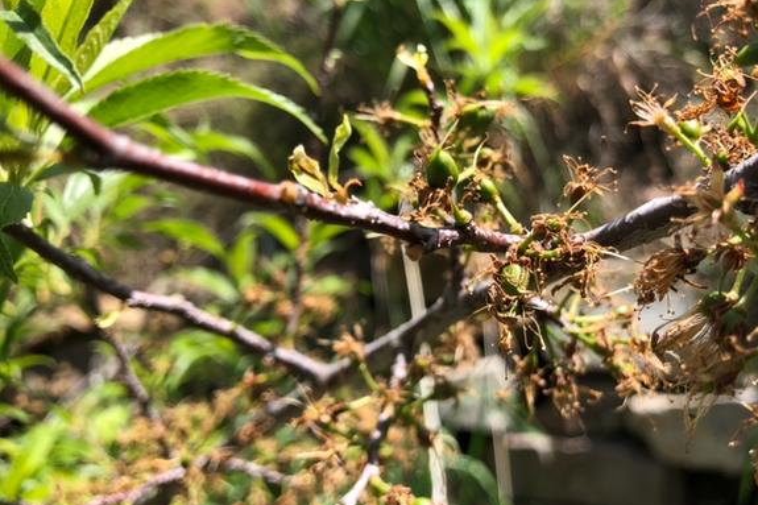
Please tell me the depth of the green leaf near <187, 94> as seen from the camera.
About 49.3 cm.
i need the depth for the spot at pixel <415, 232>
Roughly 40.5 cm from the viewpoint.
What's the depth of the spot at pixel <392, 405> in this frame?
About 50.8 cm from the camera.
please estimate depth for the spot at pixel <136, 56>
Its depth is about 51.7 cm.
